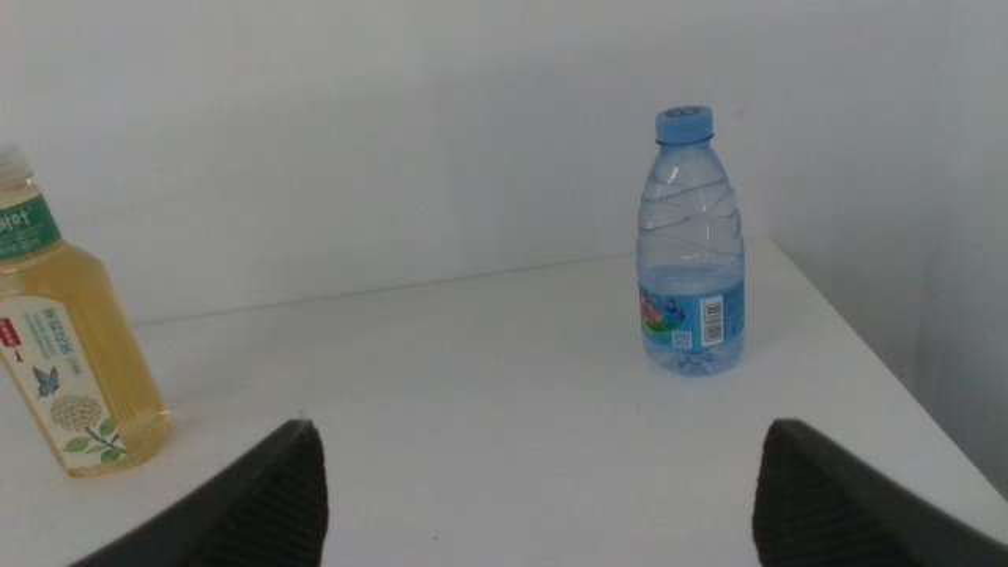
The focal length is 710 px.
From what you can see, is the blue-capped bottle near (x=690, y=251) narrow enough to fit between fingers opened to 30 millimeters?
No
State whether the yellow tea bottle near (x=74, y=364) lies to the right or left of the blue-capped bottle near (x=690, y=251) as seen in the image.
Left
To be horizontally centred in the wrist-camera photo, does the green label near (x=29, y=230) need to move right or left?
Right
